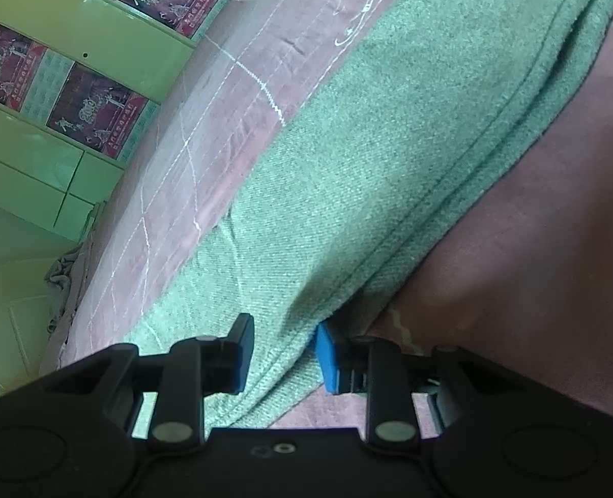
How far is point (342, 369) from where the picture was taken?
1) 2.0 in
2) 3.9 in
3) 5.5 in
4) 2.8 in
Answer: 2)
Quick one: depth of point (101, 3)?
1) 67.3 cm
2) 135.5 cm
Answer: 2)
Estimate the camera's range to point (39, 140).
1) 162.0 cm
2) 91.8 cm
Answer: 1)
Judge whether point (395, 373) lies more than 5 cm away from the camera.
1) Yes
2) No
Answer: 1)
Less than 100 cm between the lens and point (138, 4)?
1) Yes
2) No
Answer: 2)
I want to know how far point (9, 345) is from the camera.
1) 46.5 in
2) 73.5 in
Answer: 1)
